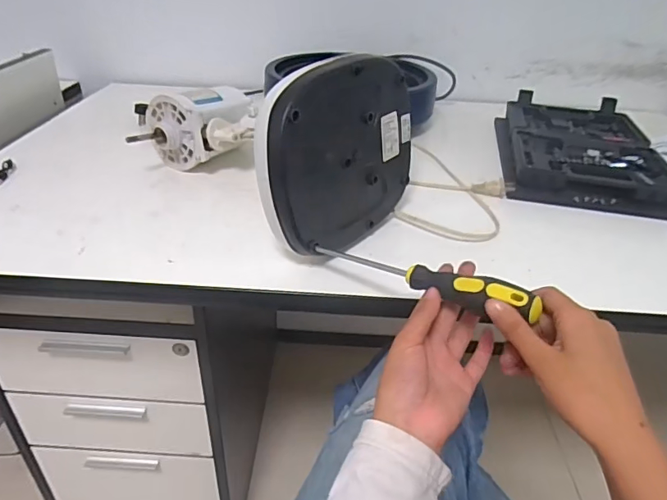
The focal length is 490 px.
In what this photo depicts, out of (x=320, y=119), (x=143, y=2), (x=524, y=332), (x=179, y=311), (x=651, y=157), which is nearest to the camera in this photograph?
(x=524, y=332)

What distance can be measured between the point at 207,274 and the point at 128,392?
1.101 ft

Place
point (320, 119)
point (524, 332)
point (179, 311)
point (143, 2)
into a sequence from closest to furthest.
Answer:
point (524, 332), point (320, 119), point (179, 311), point (143, 2)

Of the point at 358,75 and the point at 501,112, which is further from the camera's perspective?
the point at 501,112

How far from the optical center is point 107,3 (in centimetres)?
101.6

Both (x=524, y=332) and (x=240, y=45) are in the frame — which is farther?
(x=240, y=45)

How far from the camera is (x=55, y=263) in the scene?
49.3cm

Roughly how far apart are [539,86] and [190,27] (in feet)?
2.52

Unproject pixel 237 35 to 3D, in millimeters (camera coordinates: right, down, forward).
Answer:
(-213, -475, 1076)

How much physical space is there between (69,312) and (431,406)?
19.65 inches

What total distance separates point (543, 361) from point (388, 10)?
89.3 cm

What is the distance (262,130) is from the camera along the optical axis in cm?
43.1

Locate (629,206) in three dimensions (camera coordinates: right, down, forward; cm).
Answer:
(39.0, -5.8, 64.6)

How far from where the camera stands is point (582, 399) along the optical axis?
30.3 cm

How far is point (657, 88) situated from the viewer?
3.380 feet

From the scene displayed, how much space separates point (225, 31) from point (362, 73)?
714mm

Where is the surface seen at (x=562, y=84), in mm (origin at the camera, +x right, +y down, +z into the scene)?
(482, -350, 1031)

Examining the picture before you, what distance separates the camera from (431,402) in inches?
13.65

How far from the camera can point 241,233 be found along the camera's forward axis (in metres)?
0.56

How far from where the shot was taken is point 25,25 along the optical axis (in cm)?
147.5

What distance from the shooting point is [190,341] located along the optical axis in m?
0.66

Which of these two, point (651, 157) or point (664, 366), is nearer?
point (651, 157)

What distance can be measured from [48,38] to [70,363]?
50.30 inches
